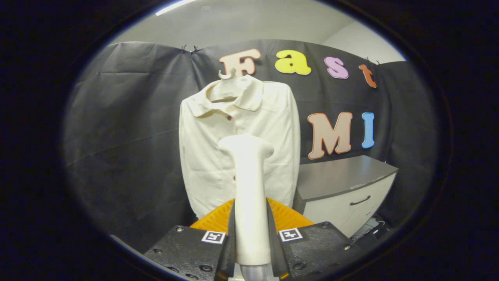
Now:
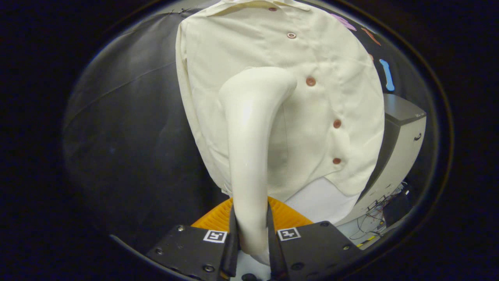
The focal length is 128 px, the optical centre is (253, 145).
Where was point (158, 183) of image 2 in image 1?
[158, 203]
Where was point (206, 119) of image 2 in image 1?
[190, 183]
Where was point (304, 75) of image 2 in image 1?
[232, 174]
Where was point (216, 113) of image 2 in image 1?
[194, 182]
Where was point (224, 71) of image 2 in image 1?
[199, 165]
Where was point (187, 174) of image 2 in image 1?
[177, 203]
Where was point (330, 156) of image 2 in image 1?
hidden
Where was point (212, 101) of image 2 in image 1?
[193, 177]
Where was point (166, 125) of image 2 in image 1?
[170, 173]
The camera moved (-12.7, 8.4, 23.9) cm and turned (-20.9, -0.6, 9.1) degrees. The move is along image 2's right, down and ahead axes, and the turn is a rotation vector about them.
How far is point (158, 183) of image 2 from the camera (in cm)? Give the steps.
Same point in image 1: (158, 203)
Lens distortion: too large to triangulate
Depth by eye ≈ 26.8 cm
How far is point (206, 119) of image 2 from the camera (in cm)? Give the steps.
Same point in image 1: (190, 183)
Lens distortion: too large to triangulate
Depth by eye ≈ 19.4 cm
